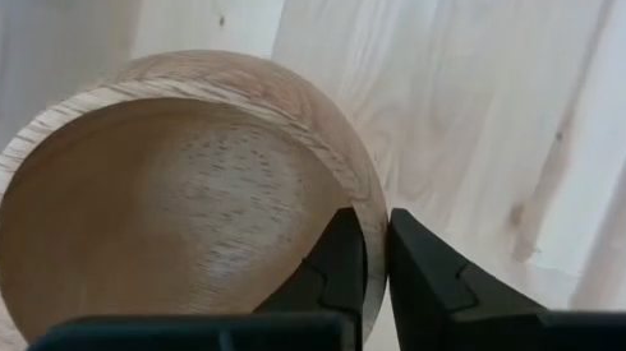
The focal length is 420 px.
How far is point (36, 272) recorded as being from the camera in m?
0.12

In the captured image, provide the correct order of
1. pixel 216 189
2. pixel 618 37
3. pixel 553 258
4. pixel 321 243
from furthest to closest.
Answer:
1. pixel 553 258
2. pixel 618 37
3. pixel 216 189
4. pixel 321 243

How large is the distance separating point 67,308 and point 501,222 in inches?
9.44

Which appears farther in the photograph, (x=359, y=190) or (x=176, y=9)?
(x=176, y=9)

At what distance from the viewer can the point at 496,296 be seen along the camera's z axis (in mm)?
61

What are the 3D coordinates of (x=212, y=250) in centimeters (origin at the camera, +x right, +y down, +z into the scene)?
(-3.6, 2.7, 15.3)

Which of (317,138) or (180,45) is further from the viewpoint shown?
(180,45)

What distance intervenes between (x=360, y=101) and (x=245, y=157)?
0.452ft

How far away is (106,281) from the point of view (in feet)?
0.46

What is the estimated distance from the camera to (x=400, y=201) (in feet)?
0.89

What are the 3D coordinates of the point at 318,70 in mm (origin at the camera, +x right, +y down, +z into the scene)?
(4, -67, 262)

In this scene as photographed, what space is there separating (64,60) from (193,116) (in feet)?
0.68

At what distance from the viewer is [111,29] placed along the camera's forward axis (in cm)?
27.5

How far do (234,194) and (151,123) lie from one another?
0.120ft

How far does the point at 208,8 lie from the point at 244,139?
0.16 metres

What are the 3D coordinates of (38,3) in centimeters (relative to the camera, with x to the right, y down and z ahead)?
(-18.3, -11.5, 27.9)

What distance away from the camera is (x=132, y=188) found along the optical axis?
0.460ft

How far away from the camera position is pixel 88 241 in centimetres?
13.6

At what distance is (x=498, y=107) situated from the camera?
0.825ft

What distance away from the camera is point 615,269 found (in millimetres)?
261

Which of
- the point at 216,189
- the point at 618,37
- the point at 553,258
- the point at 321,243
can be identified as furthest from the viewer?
the point at 553,258

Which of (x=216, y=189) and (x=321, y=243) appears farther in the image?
(x=216, y=189)

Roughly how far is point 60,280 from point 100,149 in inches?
1.61
